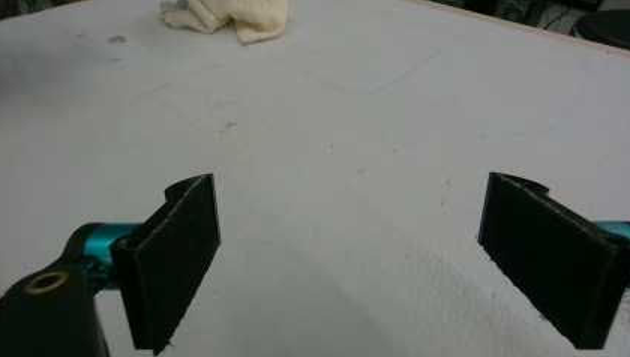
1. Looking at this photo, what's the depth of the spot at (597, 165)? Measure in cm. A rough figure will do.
22 cm
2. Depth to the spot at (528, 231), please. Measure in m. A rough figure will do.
0.08 m
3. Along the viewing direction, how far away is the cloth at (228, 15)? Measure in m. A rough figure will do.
0.38 m
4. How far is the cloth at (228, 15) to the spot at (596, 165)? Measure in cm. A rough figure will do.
38 cm
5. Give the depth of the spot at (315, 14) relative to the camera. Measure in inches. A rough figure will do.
17 in
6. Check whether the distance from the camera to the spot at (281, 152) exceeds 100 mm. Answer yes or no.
Yes
